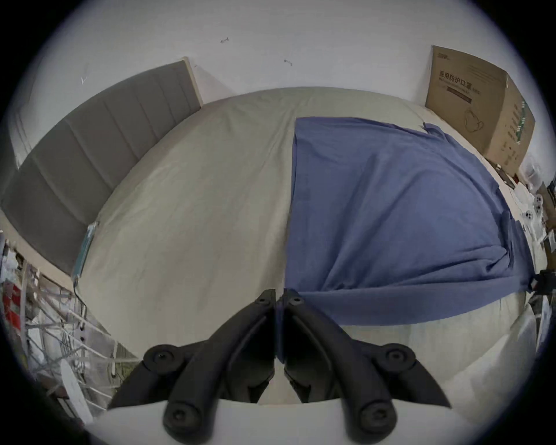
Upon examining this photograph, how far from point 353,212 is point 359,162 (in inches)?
4.51

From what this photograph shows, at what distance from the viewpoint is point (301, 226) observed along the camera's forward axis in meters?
0.193

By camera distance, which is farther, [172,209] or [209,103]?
[209,103]

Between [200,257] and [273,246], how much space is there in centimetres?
9.4

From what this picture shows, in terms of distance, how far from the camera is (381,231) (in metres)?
0.174

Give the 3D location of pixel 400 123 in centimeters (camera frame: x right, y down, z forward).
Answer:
(39.4, -32.0, 36.7)

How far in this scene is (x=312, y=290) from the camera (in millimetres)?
148

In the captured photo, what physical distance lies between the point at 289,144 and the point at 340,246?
0.785 ft

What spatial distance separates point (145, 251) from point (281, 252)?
217mm

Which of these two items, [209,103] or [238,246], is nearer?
[238,246]

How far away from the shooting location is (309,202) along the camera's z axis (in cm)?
21.4

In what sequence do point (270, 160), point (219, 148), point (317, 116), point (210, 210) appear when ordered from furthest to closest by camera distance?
point (317, 116) → point (219, 148) → point (270, 160) → point (210, 210)

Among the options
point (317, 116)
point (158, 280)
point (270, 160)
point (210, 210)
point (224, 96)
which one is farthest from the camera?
point (224, 96)

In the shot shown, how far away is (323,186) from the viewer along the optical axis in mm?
227

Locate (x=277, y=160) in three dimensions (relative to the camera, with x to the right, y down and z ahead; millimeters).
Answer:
(-1, -114, 283)

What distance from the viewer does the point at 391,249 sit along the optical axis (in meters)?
0.161

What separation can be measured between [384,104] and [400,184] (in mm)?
620

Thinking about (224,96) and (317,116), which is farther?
(224,96)

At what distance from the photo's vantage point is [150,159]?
0.425 meters

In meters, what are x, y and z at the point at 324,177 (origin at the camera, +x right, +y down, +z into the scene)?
(0.070, -0.069, 0.238)

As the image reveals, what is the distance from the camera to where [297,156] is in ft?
0.910

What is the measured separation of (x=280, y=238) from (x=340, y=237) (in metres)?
0.070

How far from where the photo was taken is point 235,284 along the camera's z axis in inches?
6.50
